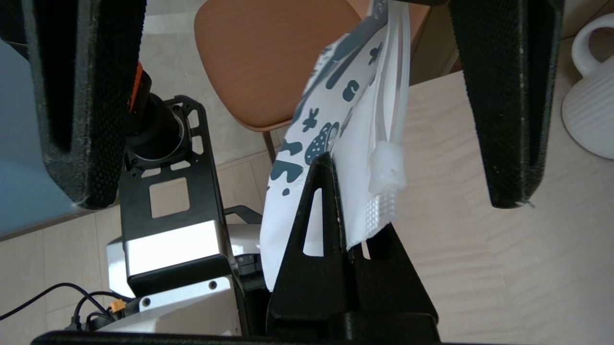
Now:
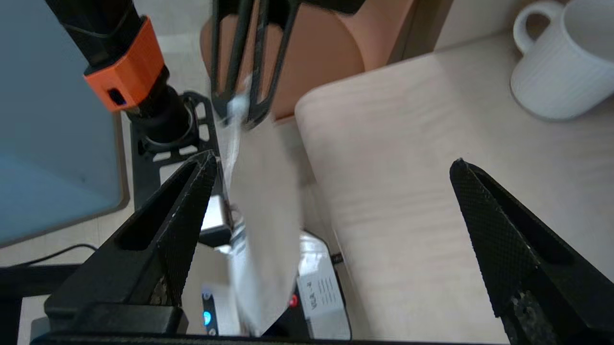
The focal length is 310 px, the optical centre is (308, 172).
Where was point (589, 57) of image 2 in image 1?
out of view
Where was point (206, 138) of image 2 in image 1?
[200, 151]
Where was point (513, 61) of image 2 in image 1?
[568, 80]
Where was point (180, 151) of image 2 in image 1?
[172, 167]
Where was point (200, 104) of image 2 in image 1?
[193, 112]
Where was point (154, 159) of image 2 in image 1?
[143, 175]
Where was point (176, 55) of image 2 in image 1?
[172, 37]
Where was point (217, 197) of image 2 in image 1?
[211, 223]
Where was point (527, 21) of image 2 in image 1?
[590, 38]
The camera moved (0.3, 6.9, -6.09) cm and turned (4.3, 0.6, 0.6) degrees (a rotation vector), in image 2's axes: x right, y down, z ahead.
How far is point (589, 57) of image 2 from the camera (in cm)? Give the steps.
Same point in image 1: out of view, so can't triangulate
Depth ≈ 28.4 cm
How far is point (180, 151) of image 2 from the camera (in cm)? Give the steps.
Same point in image 1: (172, 167)
Lens distortion: small
Corrected for the turn = (172, 167) rotated by (-4.3, -0.6, -0.6) degrees = (168, 192)
Shift in y = 192 - 151 = 41 px
Pixels from centre = 192 - 172 = 20 px
Depth = (focal length × move down - pixels from centre × move ahead) / shift = (310 × 6.9 - 20 × (-6.09)) / 41 = (2139 - (-121.8)) / 41 = 2260.8 / 41 = 55.1 cm
